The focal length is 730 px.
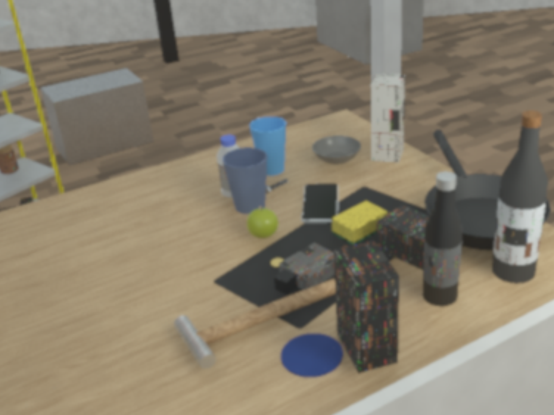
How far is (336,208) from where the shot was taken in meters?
1.479

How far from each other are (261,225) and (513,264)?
0.467 metres

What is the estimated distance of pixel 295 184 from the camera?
1595 millimetres

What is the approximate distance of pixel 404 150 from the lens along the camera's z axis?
5.567 feet

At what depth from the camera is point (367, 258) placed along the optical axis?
3.440 feet

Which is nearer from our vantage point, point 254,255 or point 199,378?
point 199,378

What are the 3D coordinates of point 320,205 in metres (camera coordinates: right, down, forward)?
(0.089, -0.005, 1.494)

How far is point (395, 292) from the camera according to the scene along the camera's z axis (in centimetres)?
102.1

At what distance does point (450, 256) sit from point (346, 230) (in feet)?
0.879

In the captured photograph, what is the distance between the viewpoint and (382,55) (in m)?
2.736

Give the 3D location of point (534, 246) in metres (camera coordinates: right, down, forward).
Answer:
(0.432, 0.066, 1.199)

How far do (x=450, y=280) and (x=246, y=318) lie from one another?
33.5 cm

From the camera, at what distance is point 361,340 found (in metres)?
1.049

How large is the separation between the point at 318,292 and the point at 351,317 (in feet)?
0.574

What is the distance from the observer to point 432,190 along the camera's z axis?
4.735ft

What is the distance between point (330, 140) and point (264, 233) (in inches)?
16.13

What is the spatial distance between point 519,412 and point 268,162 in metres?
0.840

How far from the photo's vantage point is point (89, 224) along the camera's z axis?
151.5 centimetres

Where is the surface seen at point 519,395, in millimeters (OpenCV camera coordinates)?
(315, 245, 926)
